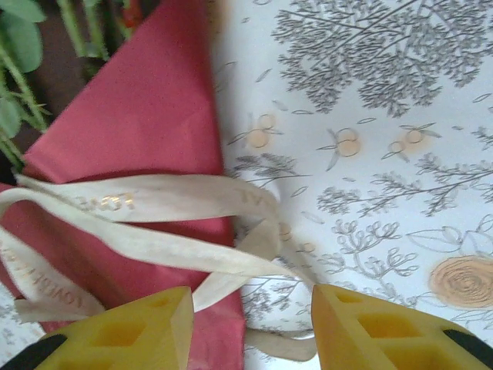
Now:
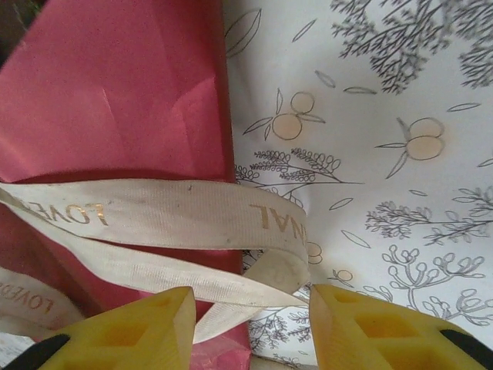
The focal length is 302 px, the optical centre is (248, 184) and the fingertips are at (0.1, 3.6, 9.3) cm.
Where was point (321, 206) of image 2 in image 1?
[286, 194]
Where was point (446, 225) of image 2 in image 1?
[370, 201]
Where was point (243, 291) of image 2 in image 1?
[234, 262]
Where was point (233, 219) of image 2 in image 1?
[225, 199]
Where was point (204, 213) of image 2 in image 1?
[202, 195]
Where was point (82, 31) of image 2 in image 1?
[125, 79]
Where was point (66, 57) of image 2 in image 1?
[113, 95]
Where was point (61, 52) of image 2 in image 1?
[110, 92]
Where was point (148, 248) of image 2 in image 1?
[162, 225]
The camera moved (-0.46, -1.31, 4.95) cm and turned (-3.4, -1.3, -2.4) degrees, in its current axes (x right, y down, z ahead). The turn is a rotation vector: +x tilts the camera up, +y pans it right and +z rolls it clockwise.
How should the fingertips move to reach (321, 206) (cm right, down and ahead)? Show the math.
Same point in image 1: (286, 194)
Lens distortion: small
Corrected for the turn = (286, 194) rotated by (3.4, 1.3, 2.4) degrees = (293, 178)
Disparity in x = 293 - 321 = -28 px
Pixels from centre = 293 - 248 = 45 px
Depth = (focal length * move right - pixels from centre * move ahead) / disparity = (302 * (-0.46) - 45 * 4.95) / (-28) = (-138.92 - 222.75) / (-28) = -361.67 / (-28) = 12.9 cm
Right of the camera = (x - centre x) * depth / focal length = (321 - 248) * 12.9 / 302 = 3.1 cm
Down from the camera = (y - centre y) * depth / focal length = (206 - 184) * 12.9 / 302 = 0.9 cm
Offset = (right, down, depth) - fingertips = (3.1, 0.9, 12.9) - (0.1, 3.6, 9.3) = (3.0, -2.7, 3.6) cm
Between the fingers? no
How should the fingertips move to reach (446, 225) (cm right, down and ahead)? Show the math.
Same point in image 1: (370, 201)
Lens distortion: small
Corrected for the turn = (370, 201) rotated by (3.4, 1.3, 2.4) degrees = (377, 188)
Disparity in x = 377 - 446 = -69 px
Pixels from centre = 377 - 248 = 129 px
Depth = (focal length * move right - pixels from centre * move ahead) / disparity = (302 * (-0.46) - 129 * 4.95) / (-69) = (-138.92 - 638.55) / (-69) = -777.47 / (-69) = 11.3 cm
Right of the camera = (x - centre x) * depth / focal length = (446 - 248) * 11.3 / 302 = 7.4 cm
Down from the camera = (y - centre y) * depth / focal length = (225 - 184) * 11.3 / 302 = 1.5 cm
Offset = (right, down, depth) - fingertips = (7.4, 1.5, 11.3) - (0.1, 3.6, 9.3) = (7.3, -2.1, 2.0) cm
Between the fingers? no
